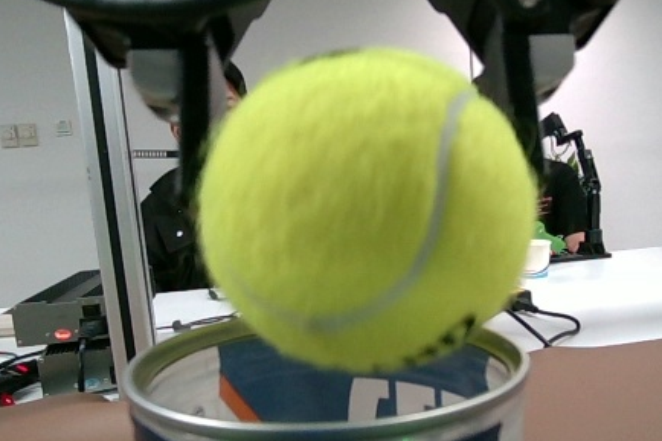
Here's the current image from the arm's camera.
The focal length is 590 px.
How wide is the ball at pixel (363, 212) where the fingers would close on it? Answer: 5.3 centimetres.
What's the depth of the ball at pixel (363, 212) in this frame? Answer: 8.6 centimetres.
